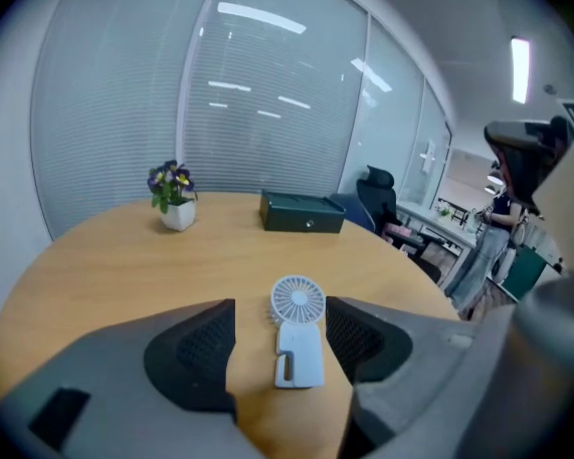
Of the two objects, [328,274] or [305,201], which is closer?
[328,274]

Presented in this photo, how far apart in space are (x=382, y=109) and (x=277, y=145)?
107.2 cm

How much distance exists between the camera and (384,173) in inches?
45.36

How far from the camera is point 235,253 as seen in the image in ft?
1.001

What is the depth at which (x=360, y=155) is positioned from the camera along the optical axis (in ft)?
3.702

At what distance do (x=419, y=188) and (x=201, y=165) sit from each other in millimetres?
2836

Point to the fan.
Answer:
(297, 330)

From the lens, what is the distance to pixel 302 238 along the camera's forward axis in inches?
16.32

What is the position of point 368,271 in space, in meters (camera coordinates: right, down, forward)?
(0.192, 0.101, 0.331)

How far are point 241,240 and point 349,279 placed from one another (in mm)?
255

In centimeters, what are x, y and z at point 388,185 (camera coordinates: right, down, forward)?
(91.6, -38.9, 119.1)

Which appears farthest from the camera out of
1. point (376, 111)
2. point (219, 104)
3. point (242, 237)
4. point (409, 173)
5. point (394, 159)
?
point (409, 173)

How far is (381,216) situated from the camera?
1.127m

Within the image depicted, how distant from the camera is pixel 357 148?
3.547 ft

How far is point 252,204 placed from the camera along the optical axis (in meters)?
0.586

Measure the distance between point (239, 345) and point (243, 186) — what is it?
857 mm

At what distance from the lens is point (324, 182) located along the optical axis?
1114mm

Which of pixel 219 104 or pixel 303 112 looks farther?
pixel 303 112
